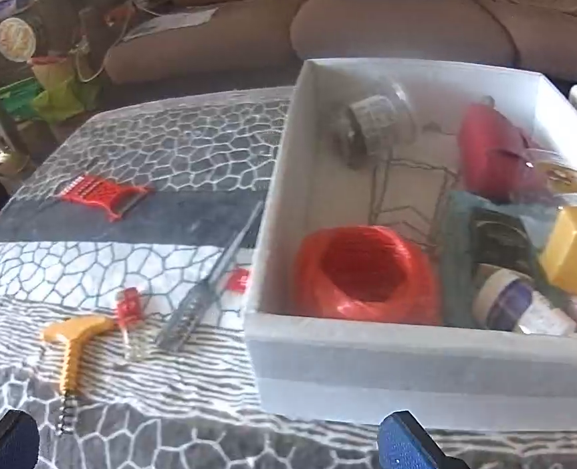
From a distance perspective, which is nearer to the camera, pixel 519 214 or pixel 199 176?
pixel 519 214

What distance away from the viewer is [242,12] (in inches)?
46.03

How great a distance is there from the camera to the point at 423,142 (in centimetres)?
48.7

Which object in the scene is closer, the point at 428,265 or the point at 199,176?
the point at 428,265

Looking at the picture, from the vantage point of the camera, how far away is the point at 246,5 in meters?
1.26

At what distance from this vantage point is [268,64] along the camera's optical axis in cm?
108.0

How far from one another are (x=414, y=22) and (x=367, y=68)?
0.69m

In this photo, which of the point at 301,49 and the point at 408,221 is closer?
the point at 408,221

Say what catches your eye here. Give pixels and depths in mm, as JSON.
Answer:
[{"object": "sofa", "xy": [386, 6], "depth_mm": 1042}, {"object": "red twine ball", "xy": [364, 274], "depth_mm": 263}, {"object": "red grater", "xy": [101, 195], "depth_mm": 488}, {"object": "yellow corkscrew", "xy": [75, 345], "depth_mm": 316}, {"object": "white box", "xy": [451, 368], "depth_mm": 185}]

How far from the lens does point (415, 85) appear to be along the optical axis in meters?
0.47

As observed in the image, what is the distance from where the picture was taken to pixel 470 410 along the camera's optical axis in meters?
0.21

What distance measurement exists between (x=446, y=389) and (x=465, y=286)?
5.09 inches

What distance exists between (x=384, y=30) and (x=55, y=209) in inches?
35.80

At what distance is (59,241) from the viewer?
44.5 centimetres

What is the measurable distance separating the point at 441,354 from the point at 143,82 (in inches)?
48.20

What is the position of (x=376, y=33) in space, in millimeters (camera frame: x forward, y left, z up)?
(988, -252, 533)

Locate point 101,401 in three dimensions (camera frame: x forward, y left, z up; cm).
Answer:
(28.2, 14.6, -13.1)

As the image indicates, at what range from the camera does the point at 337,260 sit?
0.836 feet
